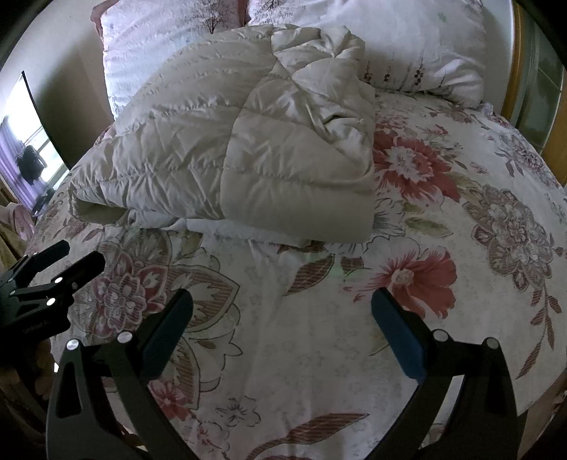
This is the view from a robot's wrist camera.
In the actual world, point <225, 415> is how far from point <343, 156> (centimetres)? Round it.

roughly 16 centimetres

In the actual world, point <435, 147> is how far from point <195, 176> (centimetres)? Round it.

roughly 26 centimetres

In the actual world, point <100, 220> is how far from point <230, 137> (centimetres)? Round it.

roughly 16 centimetres

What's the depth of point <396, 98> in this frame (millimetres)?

roughly 294 millimetres

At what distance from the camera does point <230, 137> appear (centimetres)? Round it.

roughly 11 centimetres

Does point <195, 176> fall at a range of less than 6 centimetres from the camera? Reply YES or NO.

NO

